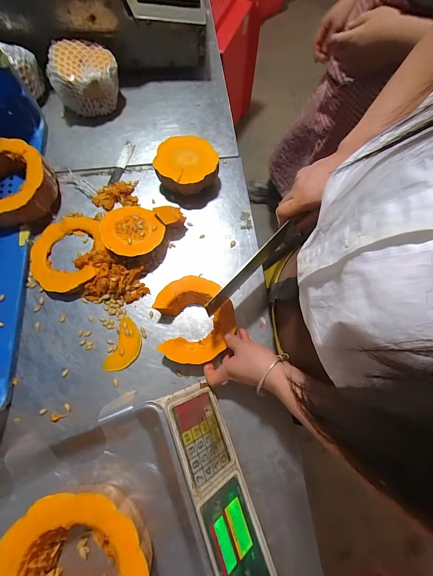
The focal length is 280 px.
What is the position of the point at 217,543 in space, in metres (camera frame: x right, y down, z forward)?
(0.001, 0.317, 0.342)

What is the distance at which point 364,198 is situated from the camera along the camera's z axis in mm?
203

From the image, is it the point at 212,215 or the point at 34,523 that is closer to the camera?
the point at 34,523

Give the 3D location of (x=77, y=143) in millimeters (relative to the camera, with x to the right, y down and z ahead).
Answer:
(-300, -313, 596)

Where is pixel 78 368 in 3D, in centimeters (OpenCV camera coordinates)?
(-23.0, 13.4, 46.1)

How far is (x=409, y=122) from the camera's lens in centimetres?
18.2

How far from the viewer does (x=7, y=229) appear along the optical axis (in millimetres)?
517

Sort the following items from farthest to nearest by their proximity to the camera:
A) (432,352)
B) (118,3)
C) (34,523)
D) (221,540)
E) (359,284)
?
1. (118,3)
2. (221,540)
3. (34,523)
4. (359,284)
5. (432,352)

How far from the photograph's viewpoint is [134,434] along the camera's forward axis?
1.102 ft

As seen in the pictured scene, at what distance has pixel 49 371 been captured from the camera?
460mm

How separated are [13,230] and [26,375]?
0.266 meters

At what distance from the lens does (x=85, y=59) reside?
1.838 ft

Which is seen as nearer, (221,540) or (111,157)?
(221,540)

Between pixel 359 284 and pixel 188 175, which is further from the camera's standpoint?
pixel 188 175

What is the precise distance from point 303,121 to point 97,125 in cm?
65.1

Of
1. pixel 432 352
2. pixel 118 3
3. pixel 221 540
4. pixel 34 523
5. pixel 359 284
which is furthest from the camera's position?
pixel 118 3

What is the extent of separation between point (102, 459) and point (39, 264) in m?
0.355

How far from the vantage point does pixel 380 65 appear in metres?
0.499

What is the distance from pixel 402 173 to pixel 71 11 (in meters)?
0.738

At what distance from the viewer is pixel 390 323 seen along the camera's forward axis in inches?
6.66

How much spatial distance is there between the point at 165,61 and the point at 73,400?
0.746 metres

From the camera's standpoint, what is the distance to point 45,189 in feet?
1.661

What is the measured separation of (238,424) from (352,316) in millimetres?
323
